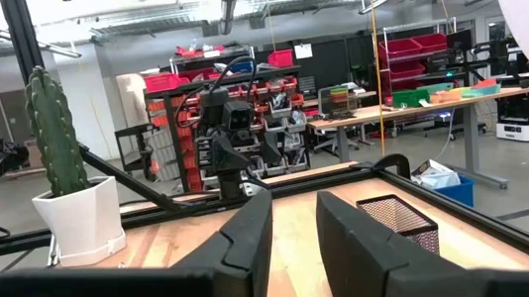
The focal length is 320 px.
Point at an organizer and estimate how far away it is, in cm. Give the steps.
Position in the image: (389, 210)
Edges: (372, 199), (438, 240)
Size in pixels = √((438 - 372)² + (240 - 199)²) = 78 px
True size ≈ 9.3 cm
Depth = focal length · true size / size in pixels = 320 · 9.3 / 78 = 38.2 cm
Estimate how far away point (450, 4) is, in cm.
496.0
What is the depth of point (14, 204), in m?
4.30
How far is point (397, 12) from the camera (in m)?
5.09
